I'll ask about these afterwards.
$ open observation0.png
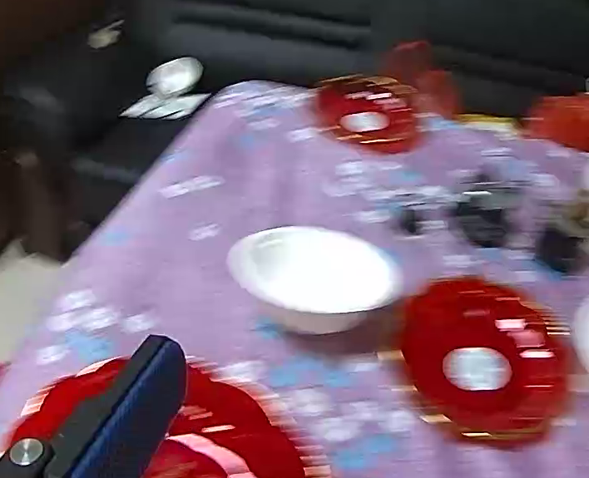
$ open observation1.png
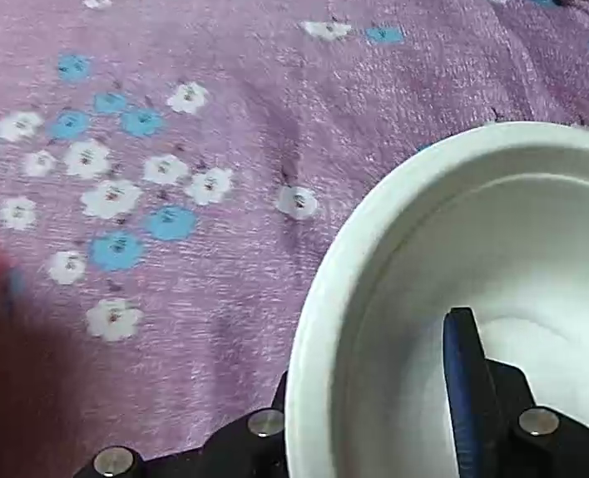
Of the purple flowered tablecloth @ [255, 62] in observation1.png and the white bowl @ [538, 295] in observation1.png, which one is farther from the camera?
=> The purple flowered tablecloth.
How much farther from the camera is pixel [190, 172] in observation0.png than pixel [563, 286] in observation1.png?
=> 45.2 cm.
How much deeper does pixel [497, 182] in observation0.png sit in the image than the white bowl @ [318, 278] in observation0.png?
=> Around 7.1 cm.
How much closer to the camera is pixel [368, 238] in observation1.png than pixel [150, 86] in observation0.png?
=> 140.6 cm.
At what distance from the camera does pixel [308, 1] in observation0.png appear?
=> Around 144.0 cm.
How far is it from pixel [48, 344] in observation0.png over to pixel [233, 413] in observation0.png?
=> Around 17.7 cm.
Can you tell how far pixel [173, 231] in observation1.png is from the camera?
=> Around 20.6 cm.
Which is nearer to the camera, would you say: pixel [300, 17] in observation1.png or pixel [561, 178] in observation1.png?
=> Pixel [561, 178] in observation1.png.
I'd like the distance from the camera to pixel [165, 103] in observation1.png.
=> Around 24.7 cm.
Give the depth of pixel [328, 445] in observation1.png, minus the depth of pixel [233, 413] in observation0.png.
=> -24.9 cm.
